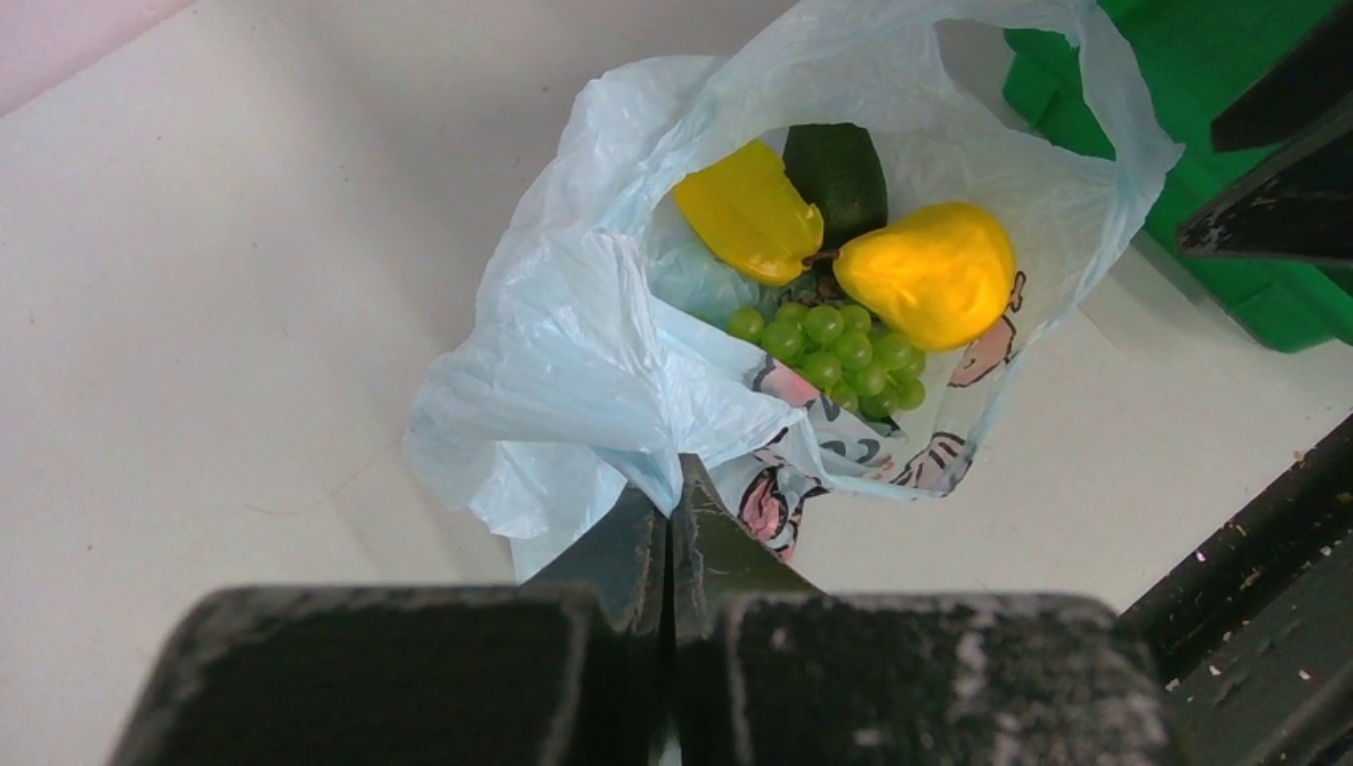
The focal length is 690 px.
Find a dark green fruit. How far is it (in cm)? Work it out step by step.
Position in the image: (833, 168)
Opposite edges: (800, 193), (879, 158)
Size in the image = √((879 - 800)² + (193 - 158)²) = 86 px
Physical size ≈ 4.4 cm
Distance = focal length · physical size / size in the image = 690 · 4.4 / 86 = 35.3 cm
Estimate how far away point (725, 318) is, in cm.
35.5
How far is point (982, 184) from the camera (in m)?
0.330
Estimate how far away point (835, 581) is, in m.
0.355
